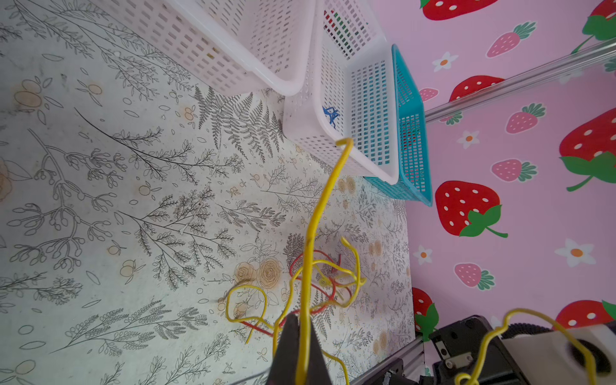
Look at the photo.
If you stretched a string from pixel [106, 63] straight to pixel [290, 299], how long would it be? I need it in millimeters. 311 millimeters
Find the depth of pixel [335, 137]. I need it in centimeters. 28 centimeters
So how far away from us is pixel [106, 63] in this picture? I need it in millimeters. 199 millimeters
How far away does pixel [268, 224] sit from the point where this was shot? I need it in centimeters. 31 centimeters
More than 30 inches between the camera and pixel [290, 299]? no
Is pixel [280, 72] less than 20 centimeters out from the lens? no
